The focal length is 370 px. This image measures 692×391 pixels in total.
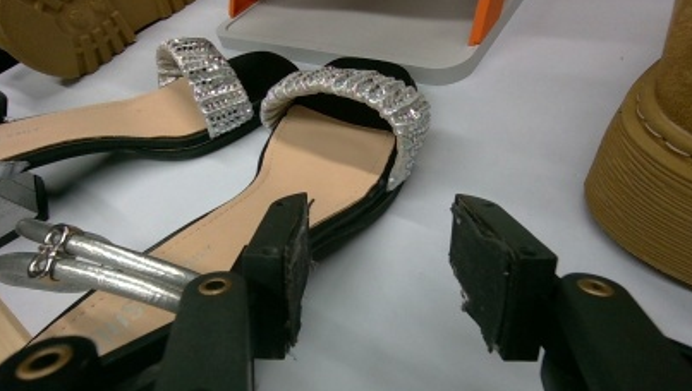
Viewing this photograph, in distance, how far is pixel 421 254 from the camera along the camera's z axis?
163mm

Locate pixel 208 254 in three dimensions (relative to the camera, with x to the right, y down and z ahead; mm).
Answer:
(-44, 19, 119)

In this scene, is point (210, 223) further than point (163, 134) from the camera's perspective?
No

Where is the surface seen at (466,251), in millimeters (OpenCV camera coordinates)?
(28, 13, 88)

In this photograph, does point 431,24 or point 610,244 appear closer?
point 610,244

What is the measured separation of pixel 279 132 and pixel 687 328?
0.195 m

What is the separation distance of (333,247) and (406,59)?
5.62 inches

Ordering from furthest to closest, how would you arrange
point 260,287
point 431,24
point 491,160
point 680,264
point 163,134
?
point 431,24 > point 163,134 > point 491,160 > point 680,264 > point 260,287

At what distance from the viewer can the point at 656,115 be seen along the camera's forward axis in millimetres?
122

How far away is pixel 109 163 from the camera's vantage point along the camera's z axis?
0.259 meters

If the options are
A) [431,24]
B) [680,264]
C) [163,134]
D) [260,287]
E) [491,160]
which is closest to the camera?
[260,287]

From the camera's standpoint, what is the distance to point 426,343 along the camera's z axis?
138 mm

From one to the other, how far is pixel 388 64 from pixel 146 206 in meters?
0.169

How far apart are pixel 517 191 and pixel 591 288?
0.114m

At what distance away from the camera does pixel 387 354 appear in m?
0.138

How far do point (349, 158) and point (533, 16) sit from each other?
18.9 cm

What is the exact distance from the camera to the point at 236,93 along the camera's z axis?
0.759ft

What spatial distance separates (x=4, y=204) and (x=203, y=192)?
11.9 centimetres

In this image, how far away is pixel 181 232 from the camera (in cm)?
14.5

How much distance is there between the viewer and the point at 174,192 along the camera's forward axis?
22.4 cm

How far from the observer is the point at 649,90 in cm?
13.0

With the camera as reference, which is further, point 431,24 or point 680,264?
point 431,24

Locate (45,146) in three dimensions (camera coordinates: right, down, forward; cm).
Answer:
(-17.5, -2.9, 21.7)
